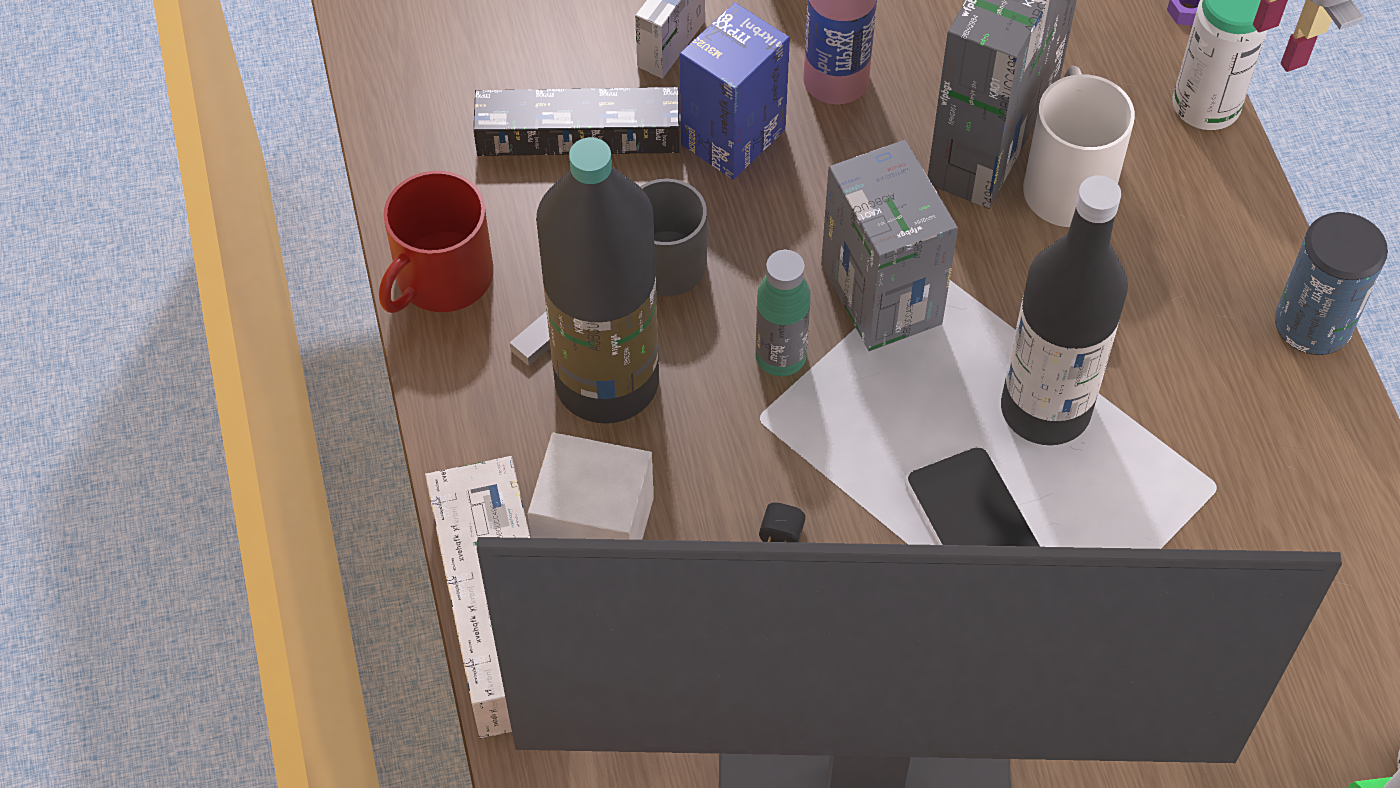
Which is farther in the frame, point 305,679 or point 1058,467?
point 1058,467

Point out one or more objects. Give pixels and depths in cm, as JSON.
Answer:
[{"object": "box", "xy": [591, 491], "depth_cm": 175.6}]

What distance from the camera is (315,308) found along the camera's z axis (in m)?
2.679

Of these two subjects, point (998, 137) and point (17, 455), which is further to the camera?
point (17, 455)

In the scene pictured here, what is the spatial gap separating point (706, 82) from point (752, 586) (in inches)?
26.32

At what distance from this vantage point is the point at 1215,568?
1.334 metres

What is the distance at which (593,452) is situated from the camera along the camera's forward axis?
177.4 centimetres

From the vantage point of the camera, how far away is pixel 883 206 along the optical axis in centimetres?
181.1

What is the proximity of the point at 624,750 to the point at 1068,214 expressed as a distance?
0.660 metres

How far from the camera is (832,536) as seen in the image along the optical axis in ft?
5.976

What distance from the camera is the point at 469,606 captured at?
1716 mm

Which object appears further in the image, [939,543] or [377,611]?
[377,611]

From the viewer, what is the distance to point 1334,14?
5.094 ft

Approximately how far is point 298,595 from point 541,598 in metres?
0.467

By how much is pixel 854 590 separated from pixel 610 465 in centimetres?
43.5

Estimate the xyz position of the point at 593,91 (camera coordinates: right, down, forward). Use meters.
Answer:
(-0.094, -0.268, 2.006)

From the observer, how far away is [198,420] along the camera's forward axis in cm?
260.1

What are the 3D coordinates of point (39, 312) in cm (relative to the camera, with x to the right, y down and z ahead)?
(-78.1, -9.6, 267.8)
